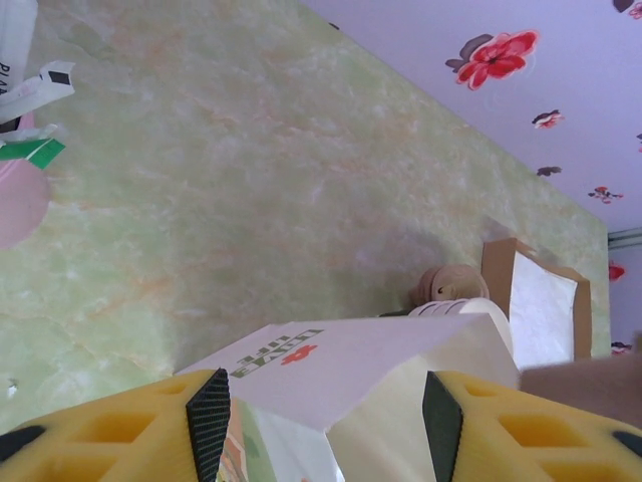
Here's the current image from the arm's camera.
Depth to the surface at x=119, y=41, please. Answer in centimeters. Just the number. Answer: 39.8
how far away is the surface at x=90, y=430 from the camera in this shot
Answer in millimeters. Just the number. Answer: 64
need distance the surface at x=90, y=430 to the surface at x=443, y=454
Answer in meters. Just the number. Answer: 0.066
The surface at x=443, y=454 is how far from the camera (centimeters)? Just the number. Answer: 8.0
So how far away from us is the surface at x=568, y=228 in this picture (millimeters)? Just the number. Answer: 783
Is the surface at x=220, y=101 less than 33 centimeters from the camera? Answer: no
